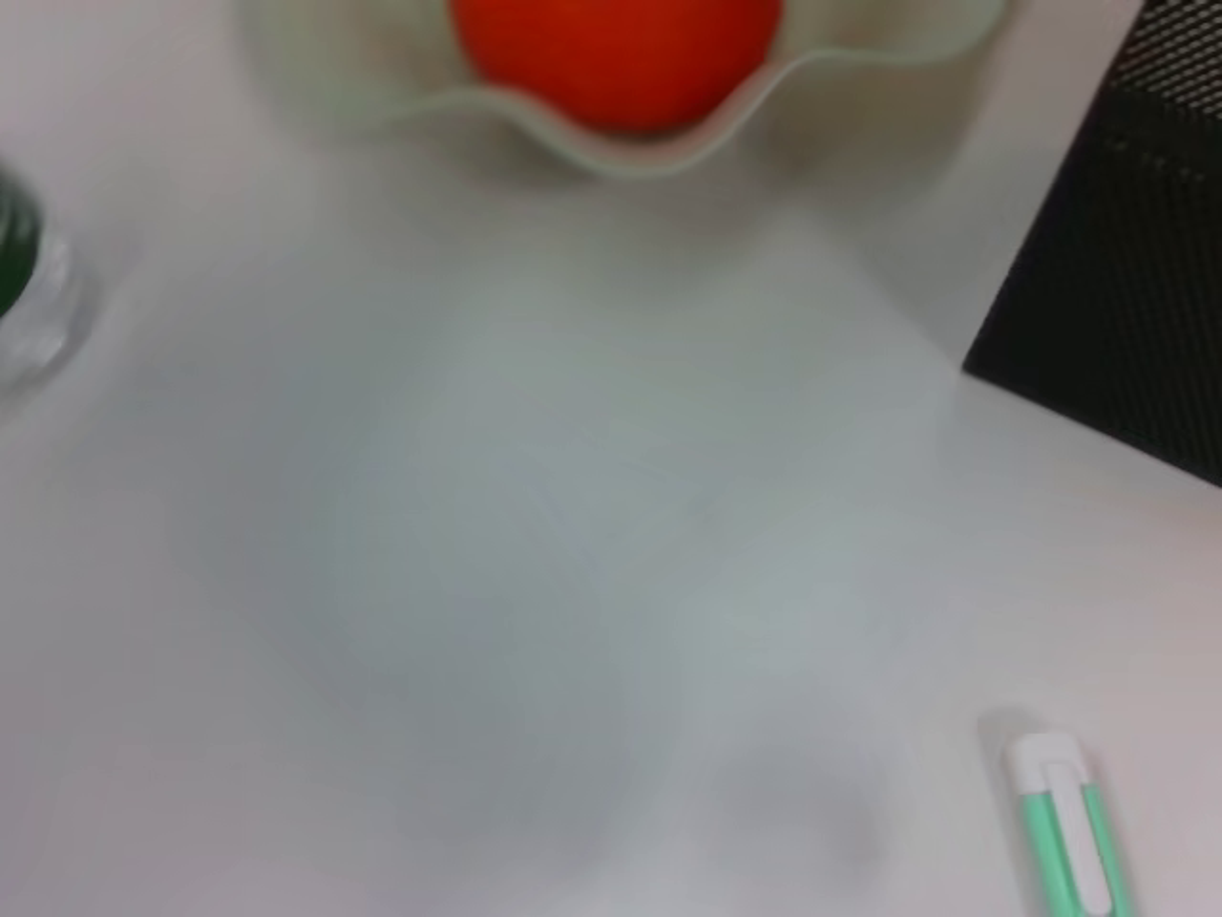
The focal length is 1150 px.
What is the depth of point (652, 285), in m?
0.291
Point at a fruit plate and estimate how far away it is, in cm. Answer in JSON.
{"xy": [354, 65], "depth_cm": 31.9}
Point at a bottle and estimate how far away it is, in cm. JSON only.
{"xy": [44, 287], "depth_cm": 28.0}
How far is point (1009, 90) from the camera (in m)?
0.302
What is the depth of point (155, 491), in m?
0.283
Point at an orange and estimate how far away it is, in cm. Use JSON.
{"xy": [621, 65], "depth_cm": 26.8}
